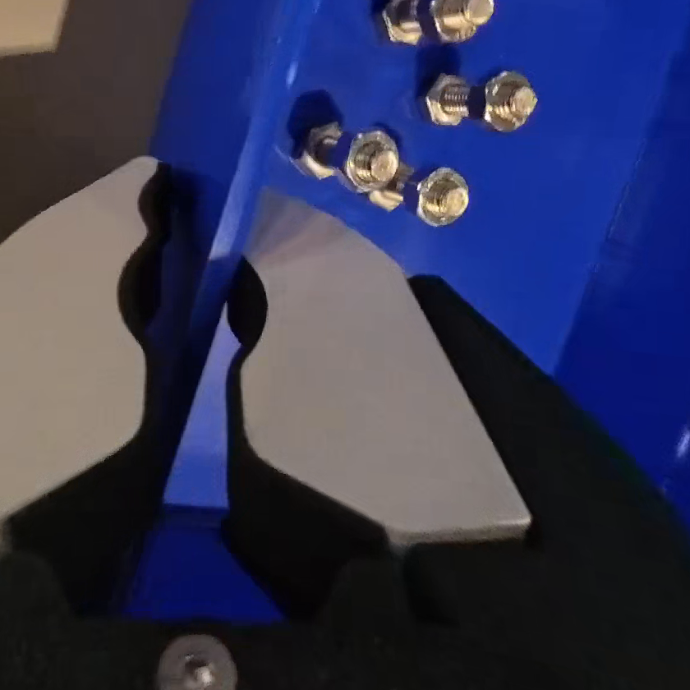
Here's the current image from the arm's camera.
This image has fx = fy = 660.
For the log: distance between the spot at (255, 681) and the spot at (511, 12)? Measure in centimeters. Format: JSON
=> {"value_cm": 22.0}
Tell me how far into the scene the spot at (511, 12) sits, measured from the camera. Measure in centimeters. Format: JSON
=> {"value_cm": 21.7}
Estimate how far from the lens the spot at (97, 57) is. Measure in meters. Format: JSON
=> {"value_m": 0.160}
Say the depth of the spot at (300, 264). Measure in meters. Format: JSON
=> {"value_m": 0.096}
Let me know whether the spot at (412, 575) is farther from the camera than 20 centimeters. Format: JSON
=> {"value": false}
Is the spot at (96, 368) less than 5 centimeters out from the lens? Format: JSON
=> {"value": false}
